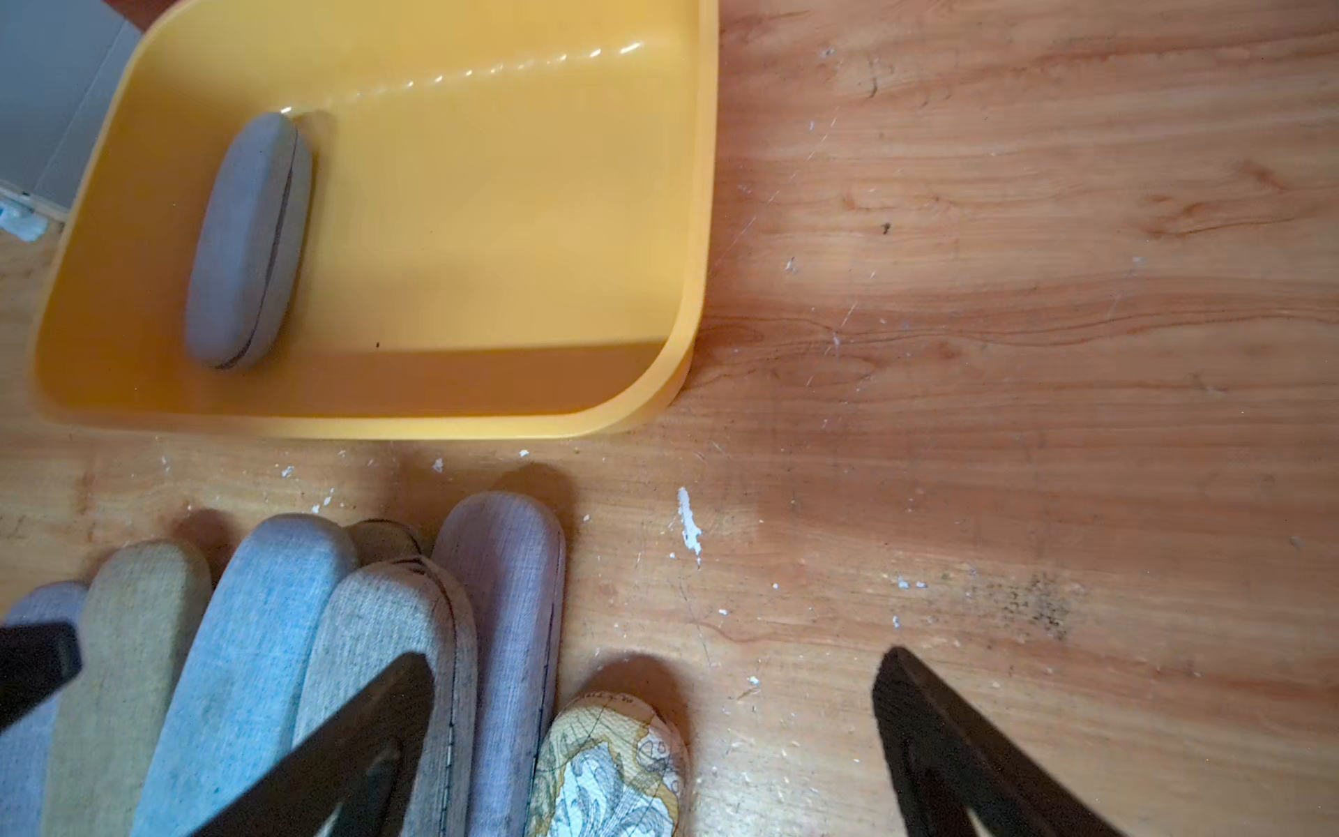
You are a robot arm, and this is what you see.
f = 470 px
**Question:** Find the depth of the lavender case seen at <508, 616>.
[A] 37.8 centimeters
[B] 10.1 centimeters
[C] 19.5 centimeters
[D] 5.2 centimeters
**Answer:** C

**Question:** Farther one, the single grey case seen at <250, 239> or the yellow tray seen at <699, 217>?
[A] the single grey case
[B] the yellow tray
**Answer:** A

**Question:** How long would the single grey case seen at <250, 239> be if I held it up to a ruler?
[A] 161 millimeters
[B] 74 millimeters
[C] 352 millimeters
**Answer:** A

